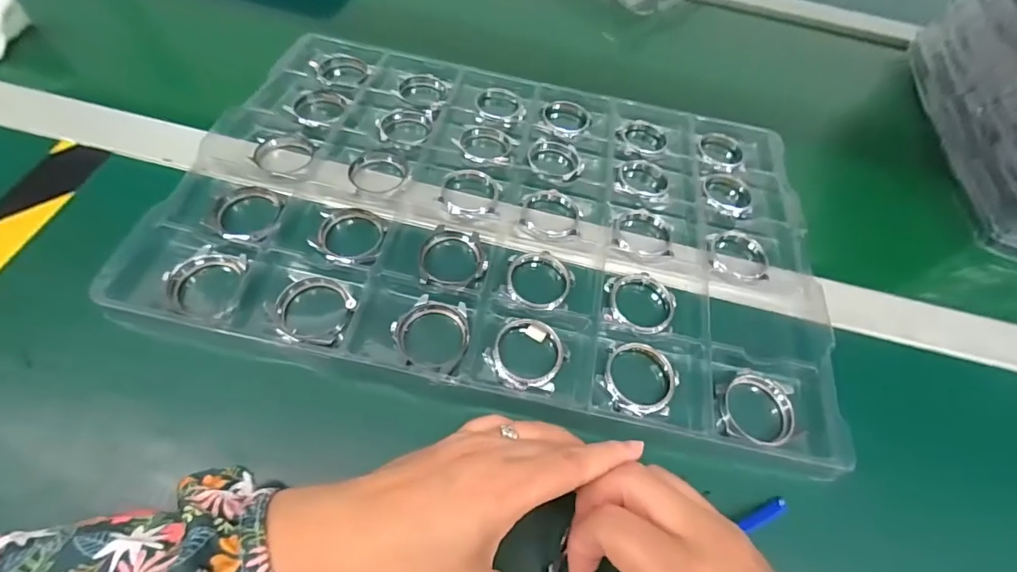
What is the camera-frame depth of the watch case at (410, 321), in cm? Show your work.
Edges: (426, 294), (426, 369)
Physical size across the line of sight ≈ 4.7 cm
Apparent size = 369 - 294 = 75 px
Focal length ≈ 460 px
Depth = focal length × physical size / apparent size = 460 × 4.7 / 75 = 28.8 cm
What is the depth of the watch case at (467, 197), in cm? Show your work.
Edges: (440, 194), (500, 194)
Physical size across the line of sight ≈ 4.5 cm
Apparent size = 500 - 440 = 60 px
Depth = focal length × physical size / apparent size = 460 × 4.5 / 60 = 34.5 cm
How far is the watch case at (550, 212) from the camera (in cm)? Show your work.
Edges: (520, 217), (580, 217)
Physical size across the line of sight ≈ 4.5 cm
Apparent size = 580 - 520 = 60 px
Depth = focal length × physical size / apparent size = 460 × 4.5 / 60 = 34.5 cm
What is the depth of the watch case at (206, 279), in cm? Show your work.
Edges: (163, 280), (245, 280)
Physical size across the line of sight ≈ 5.1 cm
Apparent size = 245 - 163 = 82 px
Depth = focal length × physical size / apparent size = 460 × 5.1 / 82 = 28.6 cm
